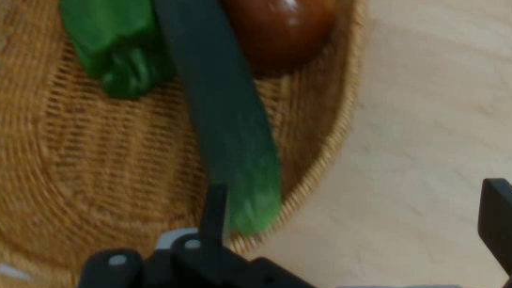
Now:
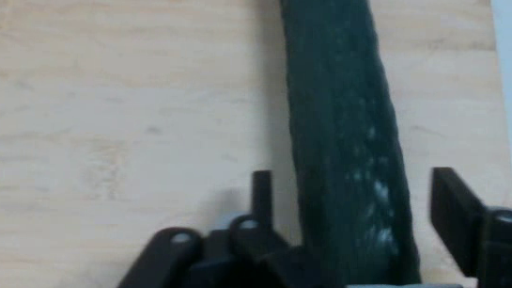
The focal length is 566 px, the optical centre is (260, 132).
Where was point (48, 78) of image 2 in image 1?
out of view
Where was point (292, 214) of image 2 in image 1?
out of view
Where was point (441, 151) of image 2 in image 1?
out of view
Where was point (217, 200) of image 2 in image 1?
out of view
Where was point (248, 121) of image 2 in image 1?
out of view
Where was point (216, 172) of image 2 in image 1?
out of view
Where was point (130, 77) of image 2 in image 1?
out of view
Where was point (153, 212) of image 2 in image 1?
out of view
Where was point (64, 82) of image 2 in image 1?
out of view
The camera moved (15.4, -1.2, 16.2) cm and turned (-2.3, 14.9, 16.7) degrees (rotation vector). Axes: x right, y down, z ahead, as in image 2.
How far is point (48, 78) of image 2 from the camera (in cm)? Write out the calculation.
In image 1: out of view, so can't triangulate
Estimated depth ≈ 23.5 cm
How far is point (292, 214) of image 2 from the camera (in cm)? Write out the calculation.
In image 1: out of view, so can't triangulate
Estimated depth ≈ 22.7 cm
